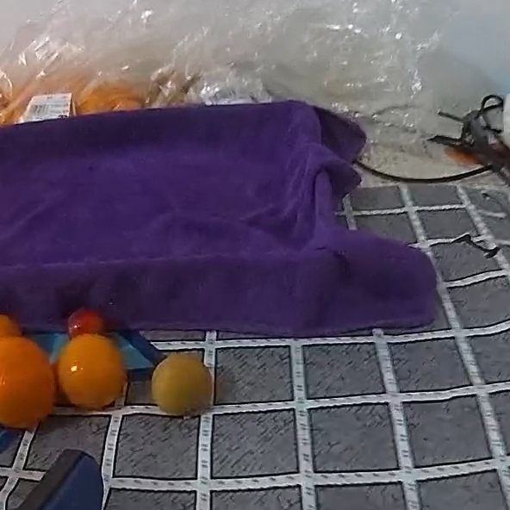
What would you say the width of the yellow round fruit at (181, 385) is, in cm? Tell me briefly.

Around 2.7 cm across.

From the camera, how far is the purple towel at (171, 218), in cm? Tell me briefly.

32.6 cm.

